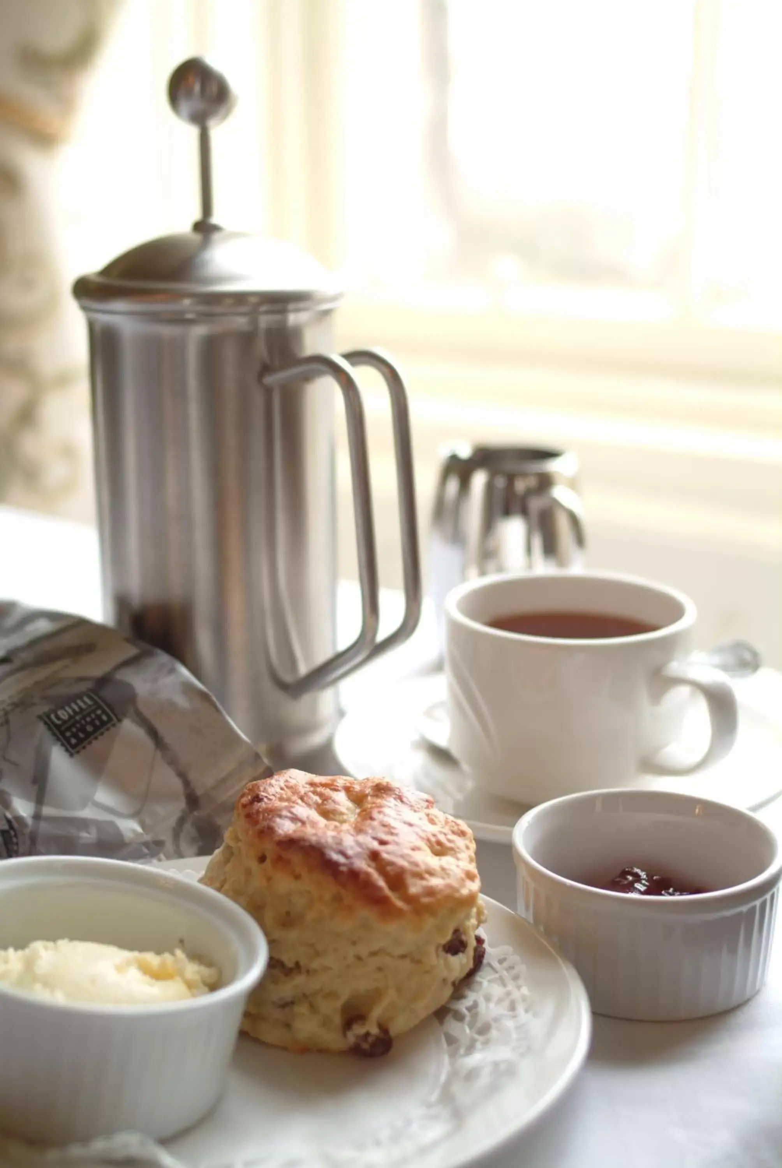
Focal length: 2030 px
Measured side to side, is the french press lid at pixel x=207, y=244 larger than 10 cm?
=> No.
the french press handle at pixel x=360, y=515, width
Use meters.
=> Maybe 0.052 m.
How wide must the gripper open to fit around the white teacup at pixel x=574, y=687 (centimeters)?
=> Best guess: 9.5 cm.
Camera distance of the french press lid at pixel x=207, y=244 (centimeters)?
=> 69.0 cm from the camera.
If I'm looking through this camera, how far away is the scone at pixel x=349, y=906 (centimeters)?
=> Estimated at 53.1 cm.
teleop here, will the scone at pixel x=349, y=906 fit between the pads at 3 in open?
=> Yes.
